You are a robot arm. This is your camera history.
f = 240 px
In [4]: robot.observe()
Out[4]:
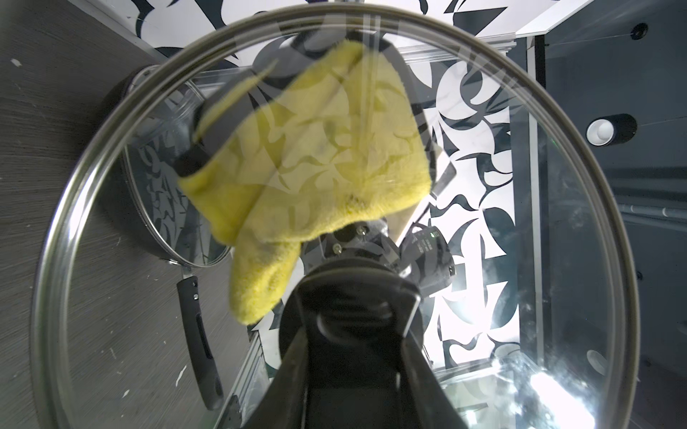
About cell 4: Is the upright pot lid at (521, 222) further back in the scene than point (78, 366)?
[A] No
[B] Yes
[B]
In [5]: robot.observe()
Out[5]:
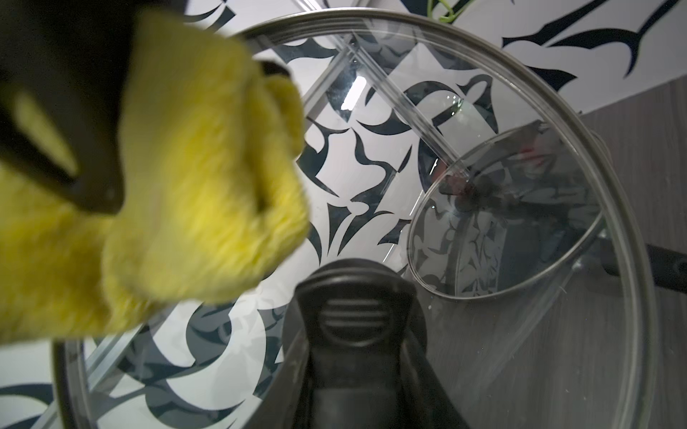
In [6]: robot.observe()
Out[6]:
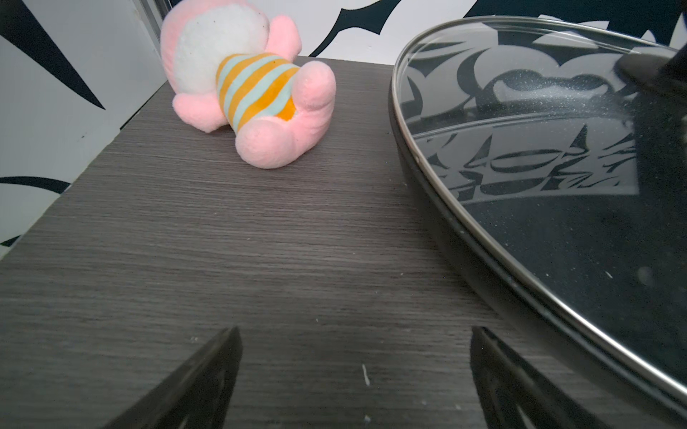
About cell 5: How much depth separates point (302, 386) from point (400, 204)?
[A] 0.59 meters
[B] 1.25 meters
[A]
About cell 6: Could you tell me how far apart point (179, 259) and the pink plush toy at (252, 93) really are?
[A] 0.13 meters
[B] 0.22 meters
[A]
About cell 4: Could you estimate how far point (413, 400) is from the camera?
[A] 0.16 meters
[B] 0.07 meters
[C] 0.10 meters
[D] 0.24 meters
[B]
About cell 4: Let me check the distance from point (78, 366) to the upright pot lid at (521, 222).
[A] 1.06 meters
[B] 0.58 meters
[A]
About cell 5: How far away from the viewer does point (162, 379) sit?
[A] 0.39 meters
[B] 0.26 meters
[A]
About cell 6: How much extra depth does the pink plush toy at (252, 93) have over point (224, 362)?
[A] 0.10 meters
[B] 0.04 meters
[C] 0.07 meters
[A]
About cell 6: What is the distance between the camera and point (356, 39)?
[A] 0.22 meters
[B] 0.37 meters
[B]
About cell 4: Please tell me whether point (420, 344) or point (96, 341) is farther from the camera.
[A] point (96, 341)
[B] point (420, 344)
[A]
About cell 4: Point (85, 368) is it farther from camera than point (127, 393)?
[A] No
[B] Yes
[A]
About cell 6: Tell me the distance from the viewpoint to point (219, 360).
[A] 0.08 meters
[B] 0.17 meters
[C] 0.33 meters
[A]
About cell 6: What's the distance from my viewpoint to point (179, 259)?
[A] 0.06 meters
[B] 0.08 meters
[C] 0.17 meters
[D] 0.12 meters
[C]
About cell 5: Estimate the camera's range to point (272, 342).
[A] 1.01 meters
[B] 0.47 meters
[B]
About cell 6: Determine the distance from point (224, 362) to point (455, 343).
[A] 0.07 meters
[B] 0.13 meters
[B]
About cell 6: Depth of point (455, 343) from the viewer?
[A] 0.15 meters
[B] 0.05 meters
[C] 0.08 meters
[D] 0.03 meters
[A]
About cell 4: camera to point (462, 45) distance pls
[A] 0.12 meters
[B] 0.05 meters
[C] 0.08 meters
[A]
